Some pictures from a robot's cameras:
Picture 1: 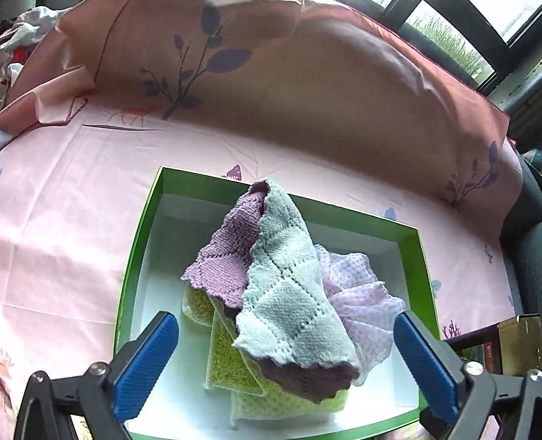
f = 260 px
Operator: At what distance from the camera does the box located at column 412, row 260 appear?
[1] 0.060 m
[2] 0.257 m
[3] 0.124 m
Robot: 2
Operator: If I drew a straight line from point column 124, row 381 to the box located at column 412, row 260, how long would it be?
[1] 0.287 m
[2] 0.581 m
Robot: 1
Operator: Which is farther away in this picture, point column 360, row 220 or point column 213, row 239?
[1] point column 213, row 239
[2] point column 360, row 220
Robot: 2
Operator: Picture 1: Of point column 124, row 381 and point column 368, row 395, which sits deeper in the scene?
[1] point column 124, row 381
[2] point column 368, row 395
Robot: 2
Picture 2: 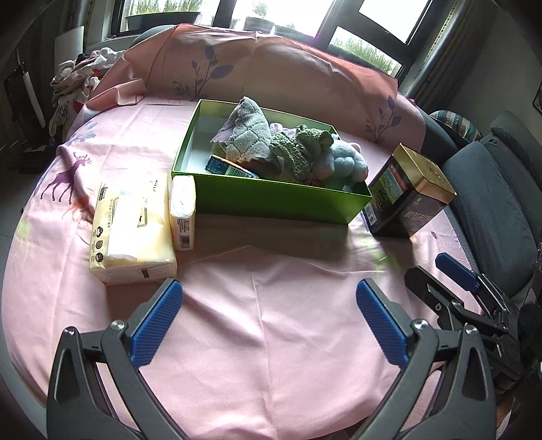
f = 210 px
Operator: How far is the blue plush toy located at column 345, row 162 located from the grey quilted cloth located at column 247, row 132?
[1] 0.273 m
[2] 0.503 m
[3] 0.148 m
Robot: 3
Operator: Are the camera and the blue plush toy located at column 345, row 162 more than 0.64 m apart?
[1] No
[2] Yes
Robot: 1
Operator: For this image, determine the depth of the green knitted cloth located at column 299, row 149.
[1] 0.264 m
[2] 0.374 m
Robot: 1
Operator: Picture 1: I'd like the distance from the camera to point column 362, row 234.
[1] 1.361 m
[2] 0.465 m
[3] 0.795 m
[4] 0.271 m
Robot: 4
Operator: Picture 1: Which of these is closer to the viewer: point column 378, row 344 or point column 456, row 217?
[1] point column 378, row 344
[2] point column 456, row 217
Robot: 1
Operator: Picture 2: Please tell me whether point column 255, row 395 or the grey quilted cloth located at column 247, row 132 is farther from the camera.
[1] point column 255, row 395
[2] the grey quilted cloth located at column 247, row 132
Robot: 2
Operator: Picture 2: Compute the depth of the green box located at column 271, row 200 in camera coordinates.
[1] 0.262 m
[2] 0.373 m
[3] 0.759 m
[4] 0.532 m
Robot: 1
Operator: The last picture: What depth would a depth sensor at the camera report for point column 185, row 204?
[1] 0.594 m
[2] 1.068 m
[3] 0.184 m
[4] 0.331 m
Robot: 3
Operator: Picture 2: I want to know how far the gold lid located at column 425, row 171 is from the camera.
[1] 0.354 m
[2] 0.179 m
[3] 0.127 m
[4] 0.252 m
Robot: 4
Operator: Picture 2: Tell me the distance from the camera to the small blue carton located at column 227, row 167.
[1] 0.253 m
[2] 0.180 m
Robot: 1
